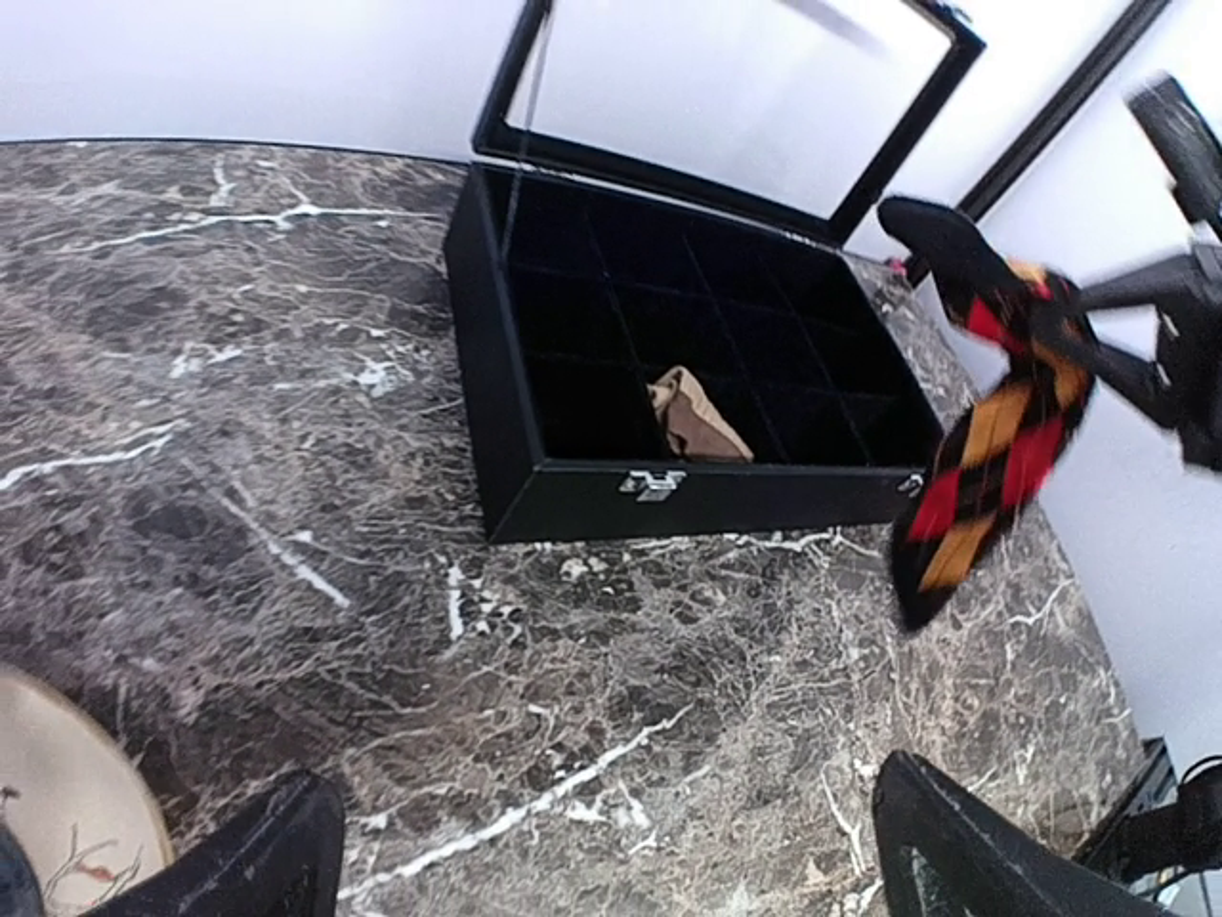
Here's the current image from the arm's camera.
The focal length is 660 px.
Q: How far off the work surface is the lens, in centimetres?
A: Around 30.0cm
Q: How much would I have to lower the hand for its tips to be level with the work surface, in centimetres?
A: Around 20.6cm
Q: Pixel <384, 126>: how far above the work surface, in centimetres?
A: Around 1.7cm
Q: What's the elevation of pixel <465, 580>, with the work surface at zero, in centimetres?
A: Around 0.0cm
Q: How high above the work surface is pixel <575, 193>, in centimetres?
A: Around 7.2cm
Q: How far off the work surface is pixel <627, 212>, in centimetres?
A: Around 6.7cm
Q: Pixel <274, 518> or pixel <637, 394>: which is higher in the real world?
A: Pixel <637, 394>
